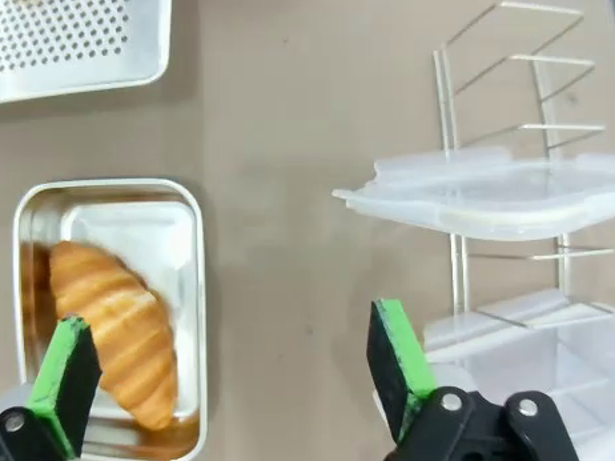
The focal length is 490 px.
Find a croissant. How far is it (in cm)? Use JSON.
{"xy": [119, 325], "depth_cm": 30.3}
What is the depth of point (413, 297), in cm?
33.0
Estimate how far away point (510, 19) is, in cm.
32.7
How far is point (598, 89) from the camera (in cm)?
31.9
